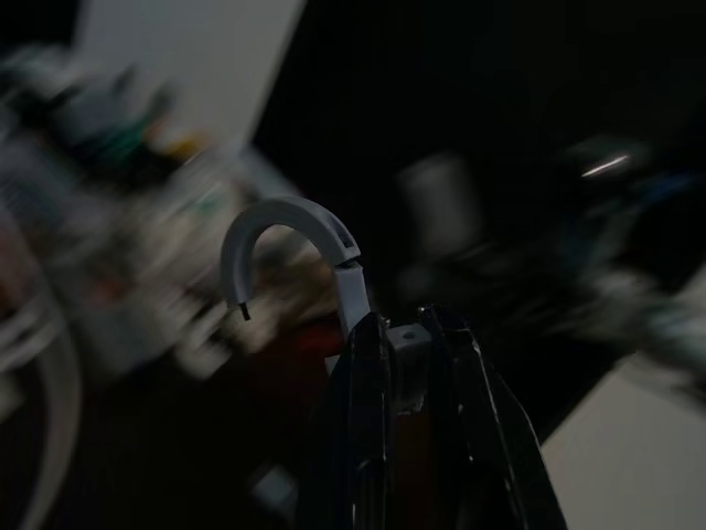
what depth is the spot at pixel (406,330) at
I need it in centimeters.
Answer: 10.4 cm
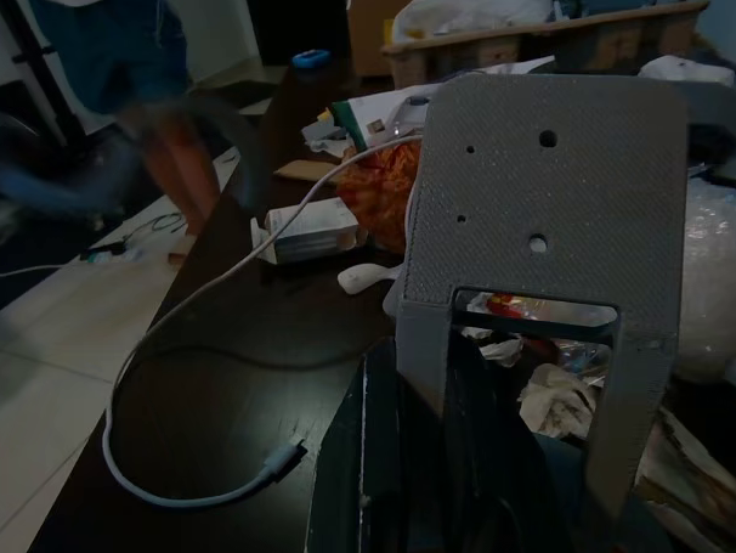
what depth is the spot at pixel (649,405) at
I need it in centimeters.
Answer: 8.5 cm
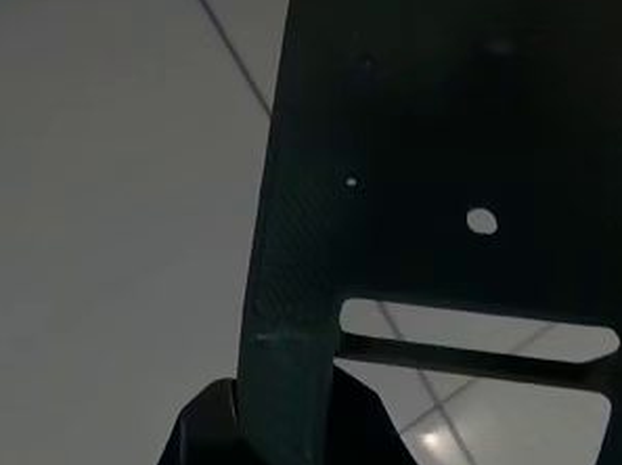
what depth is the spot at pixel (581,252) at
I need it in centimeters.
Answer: 7.3 cm
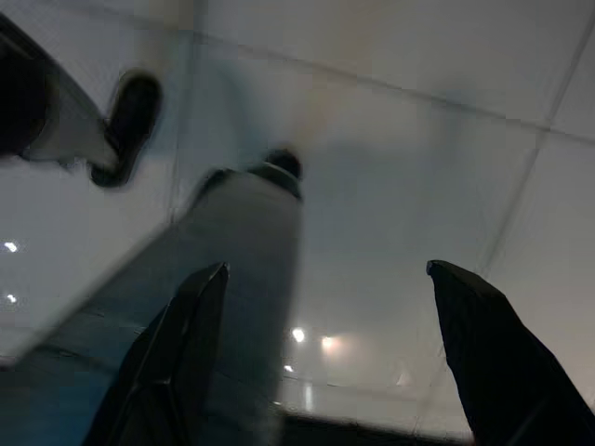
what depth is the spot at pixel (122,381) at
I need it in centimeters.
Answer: 7.0 cm
